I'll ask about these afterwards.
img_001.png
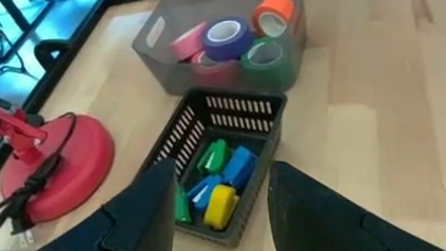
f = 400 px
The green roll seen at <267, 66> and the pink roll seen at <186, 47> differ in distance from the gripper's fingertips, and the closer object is the green roll.
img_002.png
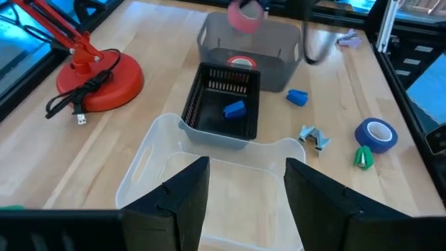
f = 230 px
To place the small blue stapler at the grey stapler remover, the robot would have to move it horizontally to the right in the image.
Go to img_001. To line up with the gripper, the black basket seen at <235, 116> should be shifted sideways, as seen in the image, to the left.
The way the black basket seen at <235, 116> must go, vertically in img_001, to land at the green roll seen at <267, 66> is up.
